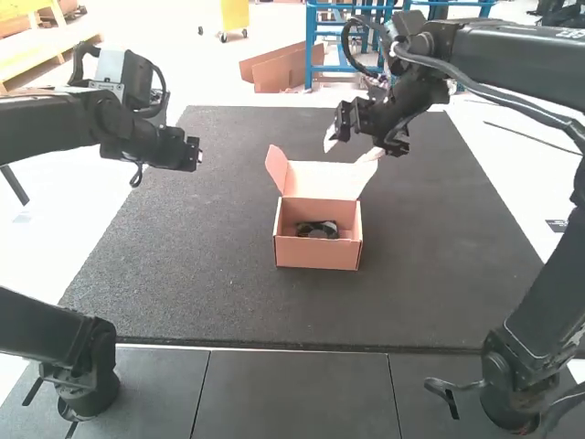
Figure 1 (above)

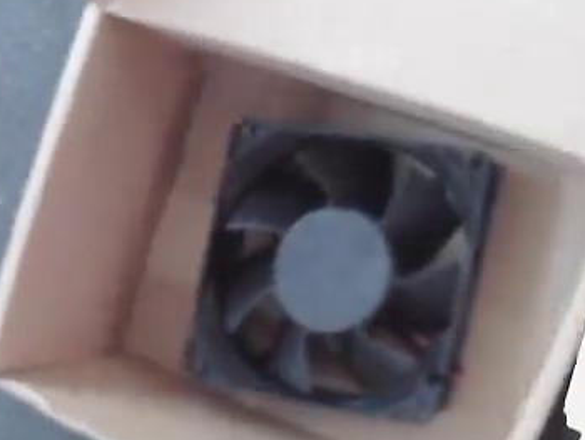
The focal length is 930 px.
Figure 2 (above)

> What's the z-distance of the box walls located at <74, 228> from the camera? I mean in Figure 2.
~30.7 centimetres.
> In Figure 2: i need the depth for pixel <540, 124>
~22.9 centimetres.
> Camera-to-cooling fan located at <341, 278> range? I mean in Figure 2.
~31.3 centimetres.
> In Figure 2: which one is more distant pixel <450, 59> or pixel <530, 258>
Pixel <530, 258>.
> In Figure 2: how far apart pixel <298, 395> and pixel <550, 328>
~9.3 centimetres.
